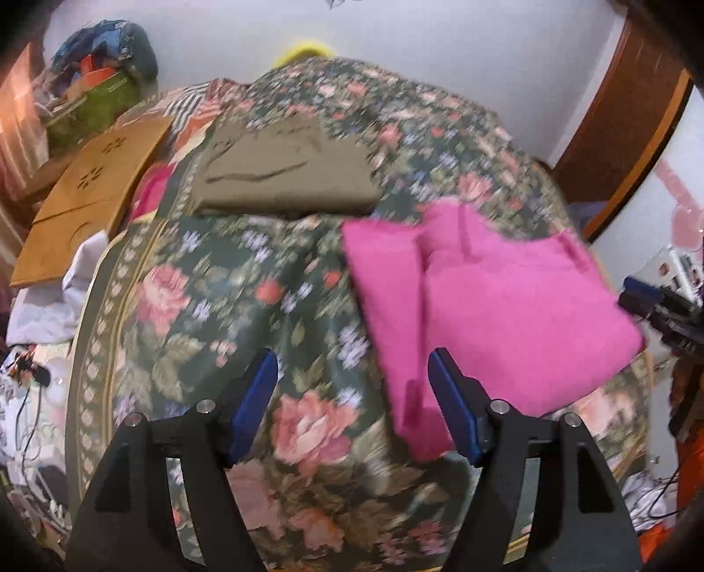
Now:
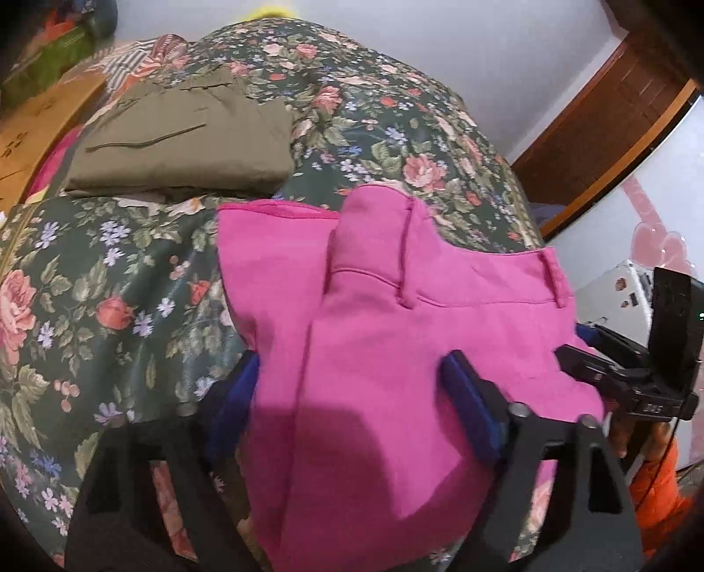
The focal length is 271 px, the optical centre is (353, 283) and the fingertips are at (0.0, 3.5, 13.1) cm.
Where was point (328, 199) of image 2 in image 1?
[410, 214]
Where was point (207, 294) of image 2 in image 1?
[340, 278]
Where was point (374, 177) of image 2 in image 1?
[438, 194]
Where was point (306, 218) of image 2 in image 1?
[402, 232]
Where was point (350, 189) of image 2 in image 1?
[424, 207]
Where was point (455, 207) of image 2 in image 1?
[502, 211]
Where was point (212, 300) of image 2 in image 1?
[345, 282]
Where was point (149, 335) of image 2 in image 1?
[293, 308]
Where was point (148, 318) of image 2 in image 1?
[293, 296]
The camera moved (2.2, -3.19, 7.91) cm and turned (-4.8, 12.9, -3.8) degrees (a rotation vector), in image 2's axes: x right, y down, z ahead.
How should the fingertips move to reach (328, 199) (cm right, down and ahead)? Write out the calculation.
Same point in image 1: (410, 214)
Lens distortion: too large to triangulate
Estimated depth ≈ 19.9 cm
Right of the camera ≈ -1.9 cm
Down from the camera ≈ -6.4 cm
Offset = (right, down, depth) - fingertips = (-1.9, -6.4, 19.9) - (0.0, 3.5, 13.1) = (-1.9, -9.9, 6.8) cm
Between the fingers? no
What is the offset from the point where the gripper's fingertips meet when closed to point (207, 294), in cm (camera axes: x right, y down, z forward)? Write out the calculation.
Same point in image 1: (340, 278)
Lens distortion: too large to triangulate
Estimated depth ≈ 12.9 cm
Right of the camera ≈ -7.7 cm
Down from the camera ≈ 0.6 cm
Offset = (right, down, depth) - fingertips = (-7.7, 0.6, 12.9) - (0.0, 3.5, 13.1) = (-7.7, -2.9, -0.2) cm
Between the fingers? no
